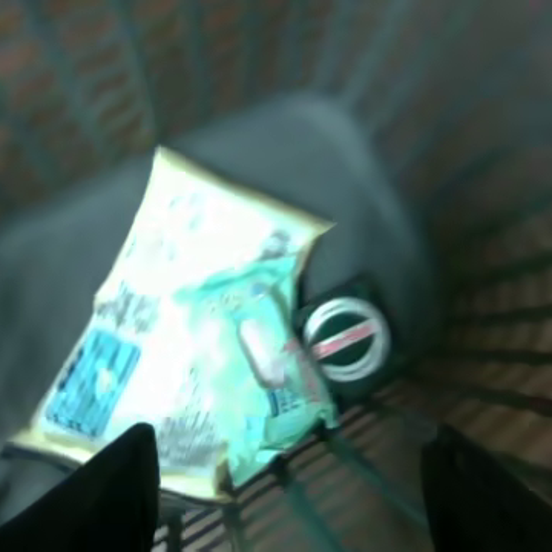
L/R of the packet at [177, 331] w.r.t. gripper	left
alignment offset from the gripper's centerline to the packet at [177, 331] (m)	0.069 to the left; 0.098 down
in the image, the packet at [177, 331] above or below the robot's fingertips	above
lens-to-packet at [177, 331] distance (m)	0.315
